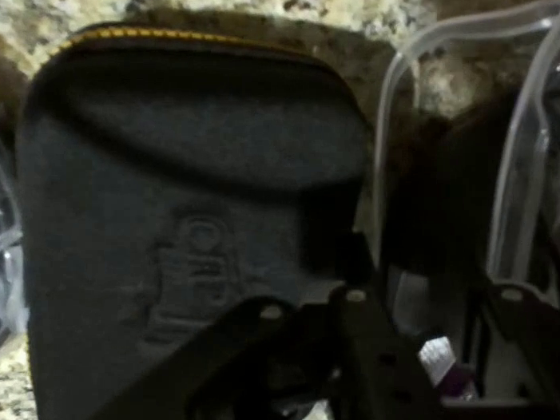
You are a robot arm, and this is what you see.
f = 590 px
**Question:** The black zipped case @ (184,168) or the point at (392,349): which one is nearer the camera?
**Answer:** the point at (392,349)

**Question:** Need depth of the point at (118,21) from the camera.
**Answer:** approximately 0.192 m

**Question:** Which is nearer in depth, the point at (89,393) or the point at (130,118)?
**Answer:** the point at (130,118)

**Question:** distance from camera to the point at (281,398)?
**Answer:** approximately 0.119 m

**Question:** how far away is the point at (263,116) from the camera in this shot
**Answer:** approximately 0.154 m

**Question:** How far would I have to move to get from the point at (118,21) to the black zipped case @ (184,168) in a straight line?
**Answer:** approximately 0.068 m

